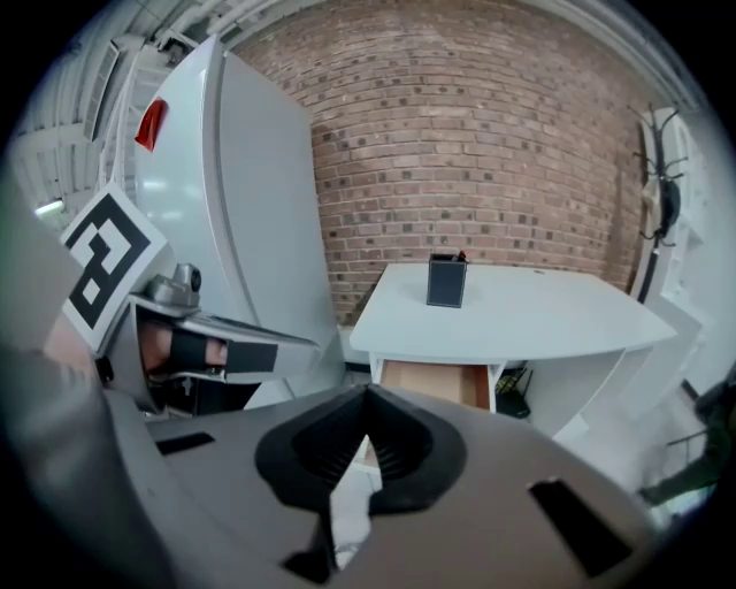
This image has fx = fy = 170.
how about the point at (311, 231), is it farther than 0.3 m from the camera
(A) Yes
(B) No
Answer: (A) Yes
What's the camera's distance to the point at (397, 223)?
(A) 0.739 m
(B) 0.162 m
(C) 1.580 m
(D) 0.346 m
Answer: (A) 0.739 m
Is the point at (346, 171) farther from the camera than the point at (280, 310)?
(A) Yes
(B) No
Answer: (A) Yes
